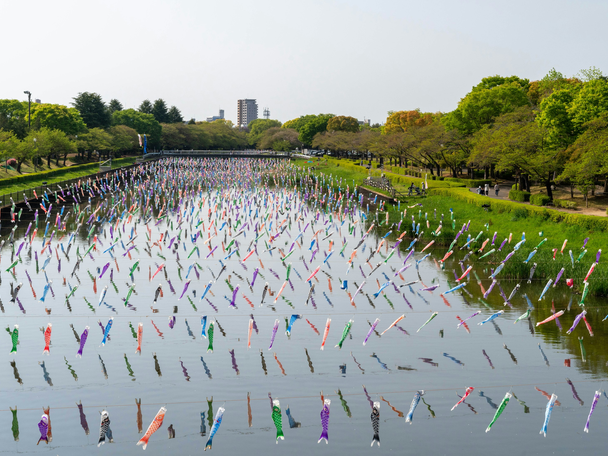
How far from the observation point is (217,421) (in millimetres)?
10596

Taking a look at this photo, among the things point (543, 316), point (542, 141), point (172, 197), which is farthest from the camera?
point (172, 197)

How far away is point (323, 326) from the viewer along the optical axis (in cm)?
2171

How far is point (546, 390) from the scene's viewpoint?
674 inches

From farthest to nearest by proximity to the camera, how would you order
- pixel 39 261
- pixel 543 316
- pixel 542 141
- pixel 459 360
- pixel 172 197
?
pixel 172 197
pixel 542 141
pixel 39 261
pixel 543 316
pixel 459 360

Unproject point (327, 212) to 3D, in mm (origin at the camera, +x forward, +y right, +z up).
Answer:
(51238, 1899, 1297)

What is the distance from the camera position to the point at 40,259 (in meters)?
30.0

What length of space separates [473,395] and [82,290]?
16.0 m

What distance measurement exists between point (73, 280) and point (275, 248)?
11915 millimetres

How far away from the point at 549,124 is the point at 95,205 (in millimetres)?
39547

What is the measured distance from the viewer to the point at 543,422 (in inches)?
604

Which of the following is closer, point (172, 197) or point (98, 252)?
point (98, 252)

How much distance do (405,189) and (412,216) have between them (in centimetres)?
2099

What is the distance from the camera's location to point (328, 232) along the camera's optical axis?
40619 mm

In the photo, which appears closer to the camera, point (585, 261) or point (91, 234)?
point (585, 261)

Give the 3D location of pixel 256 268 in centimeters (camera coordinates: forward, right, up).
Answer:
(2962, -230, -196)

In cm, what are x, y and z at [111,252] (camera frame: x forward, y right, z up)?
(3235, -1018, -130)

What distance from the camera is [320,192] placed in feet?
225

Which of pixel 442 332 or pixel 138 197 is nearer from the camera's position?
pixel 442 332

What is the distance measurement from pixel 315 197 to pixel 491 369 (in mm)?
45925

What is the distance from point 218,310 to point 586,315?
13691 millimetres

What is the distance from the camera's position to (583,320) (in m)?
23.1

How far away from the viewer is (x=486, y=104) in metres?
75.4
